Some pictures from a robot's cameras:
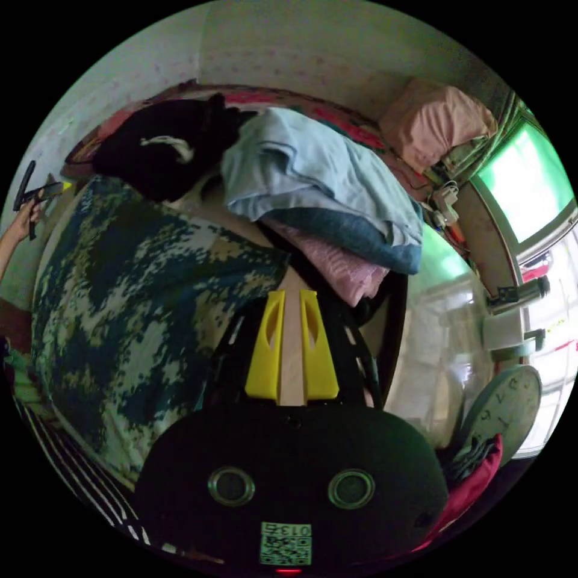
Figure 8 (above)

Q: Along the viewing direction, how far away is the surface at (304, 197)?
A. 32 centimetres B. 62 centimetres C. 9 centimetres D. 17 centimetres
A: D.
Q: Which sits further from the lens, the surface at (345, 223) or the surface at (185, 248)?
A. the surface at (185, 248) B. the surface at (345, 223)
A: A.
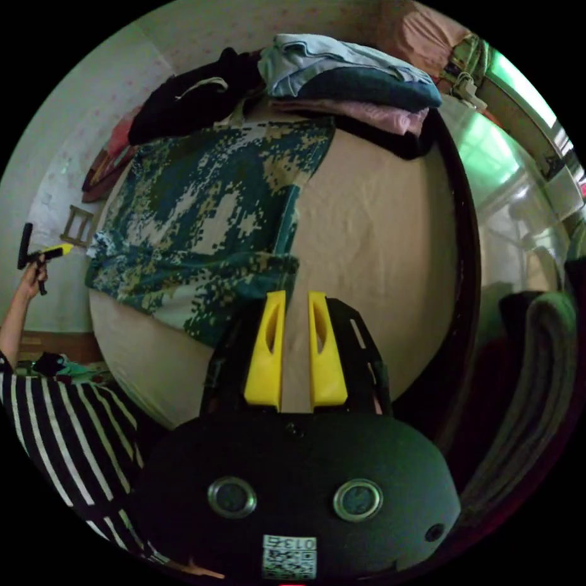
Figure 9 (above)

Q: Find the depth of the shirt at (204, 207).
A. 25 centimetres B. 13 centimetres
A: A.
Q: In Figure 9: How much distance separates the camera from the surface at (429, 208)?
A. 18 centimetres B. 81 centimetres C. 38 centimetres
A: A.
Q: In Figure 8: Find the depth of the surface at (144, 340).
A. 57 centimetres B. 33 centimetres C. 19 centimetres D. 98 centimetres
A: C.
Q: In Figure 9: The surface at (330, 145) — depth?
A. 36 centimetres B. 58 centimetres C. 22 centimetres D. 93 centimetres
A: C.
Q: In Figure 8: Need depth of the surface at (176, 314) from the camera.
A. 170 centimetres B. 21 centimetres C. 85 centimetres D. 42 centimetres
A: B.
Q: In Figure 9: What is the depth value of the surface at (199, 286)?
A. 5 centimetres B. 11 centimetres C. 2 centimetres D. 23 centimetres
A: D.
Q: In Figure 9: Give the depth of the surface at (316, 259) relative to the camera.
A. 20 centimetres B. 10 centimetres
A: A.
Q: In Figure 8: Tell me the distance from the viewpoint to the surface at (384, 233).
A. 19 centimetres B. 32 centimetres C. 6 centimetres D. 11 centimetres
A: A.
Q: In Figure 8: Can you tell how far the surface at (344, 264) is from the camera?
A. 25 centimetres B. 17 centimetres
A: A.
